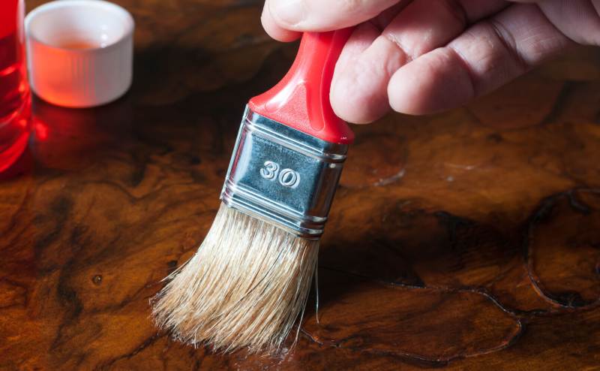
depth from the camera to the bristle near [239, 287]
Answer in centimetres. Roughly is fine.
About 38 centimetres.
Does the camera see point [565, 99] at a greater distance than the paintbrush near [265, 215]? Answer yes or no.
Yes
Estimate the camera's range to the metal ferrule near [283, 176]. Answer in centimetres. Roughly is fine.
Estimated at 37 centimetres.
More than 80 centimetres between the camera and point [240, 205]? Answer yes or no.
No
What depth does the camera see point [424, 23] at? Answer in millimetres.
I'd estimate 381 millimetres.
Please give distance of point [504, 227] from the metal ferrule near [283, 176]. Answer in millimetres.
They're about 86 millimetres apart.
